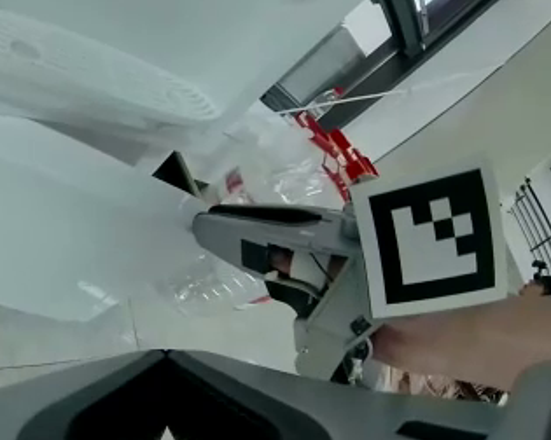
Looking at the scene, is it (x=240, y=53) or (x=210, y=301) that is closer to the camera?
(x=240, y=53)

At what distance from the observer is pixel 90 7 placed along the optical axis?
113 millimetres

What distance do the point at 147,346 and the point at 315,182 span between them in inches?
19.41

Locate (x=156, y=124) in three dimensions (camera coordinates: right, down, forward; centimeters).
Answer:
(-9.2, -8.0, 19.3)

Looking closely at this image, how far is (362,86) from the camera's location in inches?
52.07

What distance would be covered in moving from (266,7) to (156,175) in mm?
498

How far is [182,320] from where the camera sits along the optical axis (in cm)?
62.5

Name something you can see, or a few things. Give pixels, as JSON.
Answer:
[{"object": "cabinet door", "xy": [9, 217]}]

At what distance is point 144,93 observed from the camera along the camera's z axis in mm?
153

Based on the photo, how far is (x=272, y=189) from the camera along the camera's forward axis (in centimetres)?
54.3

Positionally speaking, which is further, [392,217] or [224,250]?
[224,250]

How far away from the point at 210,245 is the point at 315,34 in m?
0.203

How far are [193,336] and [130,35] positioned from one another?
663 mm

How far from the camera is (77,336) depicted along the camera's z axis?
1.244ft

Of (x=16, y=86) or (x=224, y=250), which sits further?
(x=224, y=250)

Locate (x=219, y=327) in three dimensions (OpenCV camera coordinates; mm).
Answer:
(-147, 313, 727)

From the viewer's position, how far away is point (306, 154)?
53.1 centimetres

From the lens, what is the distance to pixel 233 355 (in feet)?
2.364
